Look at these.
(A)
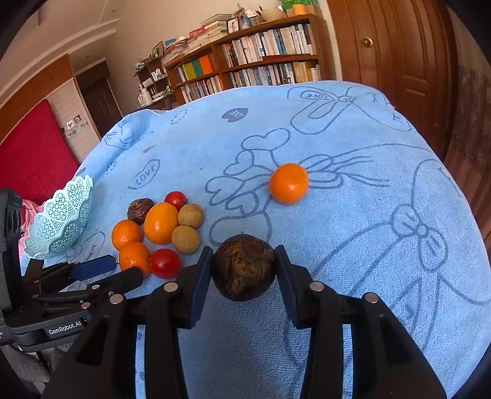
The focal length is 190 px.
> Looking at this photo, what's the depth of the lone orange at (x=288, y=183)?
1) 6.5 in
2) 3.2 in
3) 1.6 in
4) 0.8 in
1
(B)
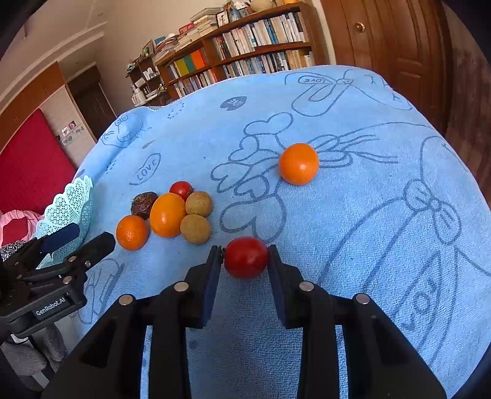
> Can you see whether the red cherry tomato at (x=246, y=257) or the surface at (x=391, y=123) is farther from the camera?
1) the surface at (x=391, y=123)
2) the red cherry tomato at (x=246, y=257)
1
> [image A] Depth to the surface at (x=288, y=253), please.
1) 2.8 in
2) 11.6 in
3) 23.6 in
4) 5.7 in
4
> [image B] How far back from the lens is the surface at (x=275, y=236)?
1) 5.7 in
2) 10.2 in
1
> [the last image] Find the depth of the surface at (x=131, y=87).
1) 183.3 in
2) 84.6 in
2
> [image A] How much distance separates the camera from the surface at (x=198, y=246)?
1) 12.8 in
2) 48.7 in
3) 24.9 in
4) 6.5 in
4
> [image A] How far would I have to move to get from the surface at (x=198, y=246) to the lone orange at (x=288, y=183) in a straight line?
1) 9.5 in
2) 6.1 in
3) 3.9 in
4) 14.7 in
3
